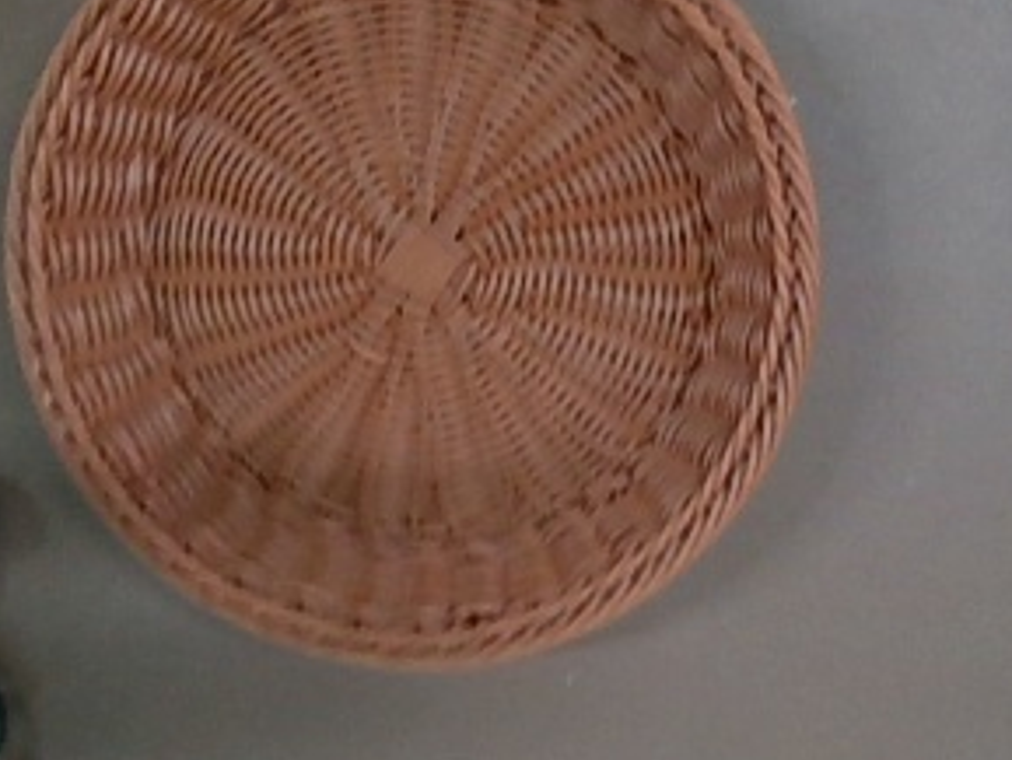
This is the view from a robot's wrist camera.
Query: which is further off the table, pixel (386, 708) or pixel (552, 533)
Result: Pixel (552, 533).
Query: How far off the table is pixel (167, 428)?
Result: 25 millimetres.
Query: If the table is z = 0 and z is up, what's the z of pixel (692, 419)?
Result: 28 millimetres.
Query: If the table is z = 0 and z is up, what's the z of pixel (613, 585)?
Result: 51 millimetres.
